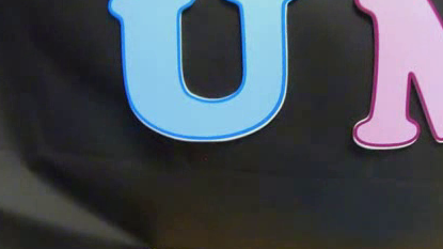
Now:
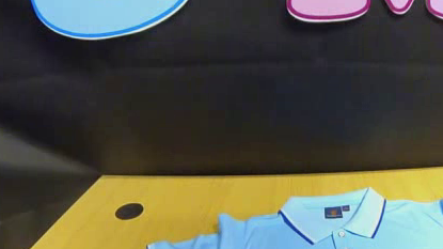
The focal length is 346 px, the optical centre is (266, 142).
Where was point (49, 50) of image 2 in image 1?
[132, 136]
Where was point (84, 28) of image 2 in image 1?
[176, 128]
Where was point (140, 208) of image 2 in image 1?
out of view
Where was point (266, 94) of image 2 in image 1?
[322, 200]
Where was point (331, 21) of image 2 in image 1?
[386, 149]
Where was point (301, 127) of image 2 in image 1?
[346, 228]
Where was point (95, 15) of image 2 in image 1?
[187, 118]
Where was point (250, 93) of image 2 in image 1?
[309, 198]
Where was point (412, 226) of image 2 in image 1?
out of view
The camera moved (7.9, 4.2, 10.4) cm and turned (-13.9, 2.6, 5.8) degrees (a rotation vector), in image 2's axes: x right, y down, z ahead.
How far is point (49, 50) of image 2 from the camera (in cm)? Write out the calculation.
In image 1: (132, 136)
Lens distortion: too large to triangulate
Depth ≈ 47.1 cm
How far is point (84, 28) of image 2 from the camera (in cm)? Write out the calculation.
In image 1: (176, 128)
Lens distortion: too large to triangulate
Depth ≈ 44.3 cm
